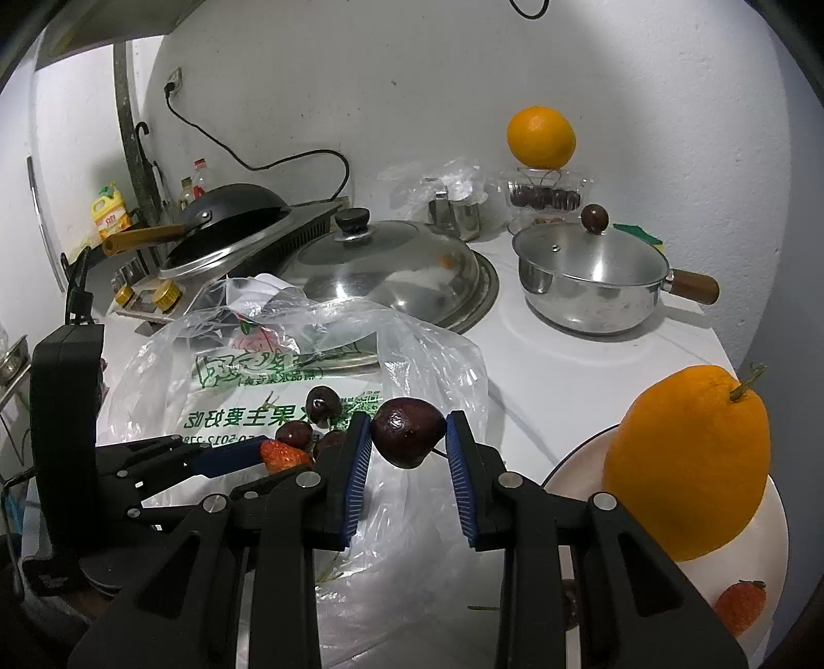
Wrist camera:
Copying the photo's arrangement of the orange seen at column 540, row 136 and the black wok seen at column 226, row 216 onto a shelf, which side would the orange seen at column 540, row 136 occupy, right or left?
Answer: Right
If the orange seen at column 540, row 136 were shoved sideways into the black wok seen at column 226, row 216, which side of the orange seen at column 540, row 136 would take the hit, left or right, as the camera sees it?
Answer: Left
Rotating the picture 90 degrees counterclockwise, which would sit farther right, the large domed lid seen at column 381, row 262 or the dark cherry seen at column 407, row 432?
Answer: The dark cherry
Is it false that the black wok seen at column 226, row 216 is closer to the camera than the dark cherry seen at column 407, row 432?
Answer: Yes
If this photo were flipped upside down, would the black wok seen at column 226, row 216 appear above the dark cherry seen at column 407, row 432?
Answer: No
